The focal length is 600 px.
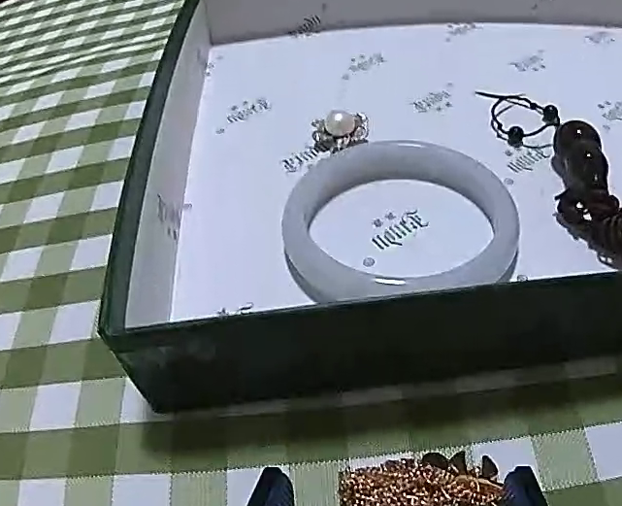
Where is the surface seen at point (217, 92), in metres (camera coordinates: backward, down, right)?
(-0.247, -0.068, -0.041)

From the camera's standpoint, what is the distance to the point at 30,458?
13.8cm

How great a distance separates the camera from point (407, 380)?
0.142 metres

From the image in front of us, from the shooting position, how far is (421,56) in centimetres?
25.5

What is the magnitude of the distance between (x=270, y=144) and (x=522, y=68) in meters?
0.118

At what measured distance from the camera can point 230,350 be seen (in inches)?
4.88

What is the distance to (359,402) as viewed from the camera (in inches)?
5.53

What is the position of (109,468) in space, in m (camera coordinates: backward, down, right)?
(-0.135, 0.051, -0.051)

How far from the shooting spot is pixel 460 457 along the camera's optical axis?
0.127m

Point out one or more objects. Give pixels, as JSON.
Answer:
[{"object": "pale jade bangle", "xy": [400, 219]}, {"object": "cord", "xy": [594, 175]}]

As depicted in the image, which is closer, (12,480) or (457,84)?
(12,480)

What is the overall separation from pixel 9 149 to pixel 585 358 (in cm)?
24.4

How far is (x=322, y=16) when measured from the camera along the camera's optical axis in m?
0.278

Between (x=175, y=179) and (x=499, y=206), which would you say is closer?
(x=499, y=206)

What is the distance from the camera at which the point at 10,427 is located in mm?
146

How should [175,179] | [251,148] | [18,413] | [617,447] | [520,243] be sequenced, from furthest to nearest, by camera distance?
[251,148] → [175,179] → [520,243] → [18,413] → [617,447]

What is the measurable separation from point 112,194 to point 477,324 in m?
0.142

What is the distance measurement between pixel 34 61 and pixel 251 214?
0.252 metres
